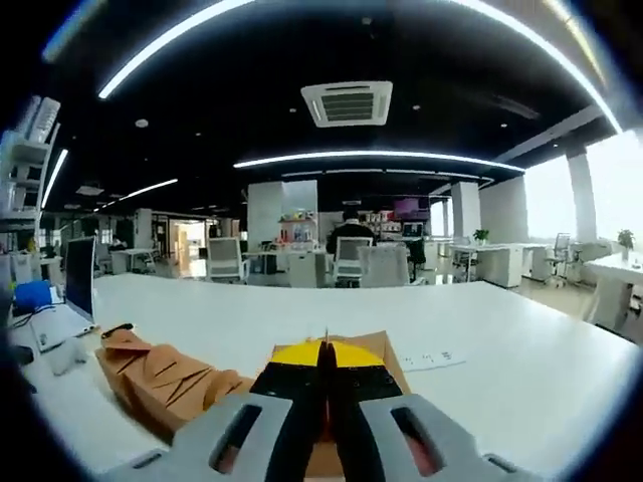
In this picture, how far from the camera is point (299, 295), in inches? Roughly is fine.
33
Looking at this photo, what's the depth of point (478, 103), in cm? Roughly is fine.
170
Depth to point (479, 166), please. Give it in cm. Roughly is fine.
369
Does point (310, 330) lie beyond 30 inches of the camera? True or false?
False.
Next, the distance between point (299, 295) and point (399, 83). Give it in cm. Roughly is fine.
228
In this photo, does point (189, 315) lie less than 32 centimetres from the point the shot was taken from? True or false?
False.
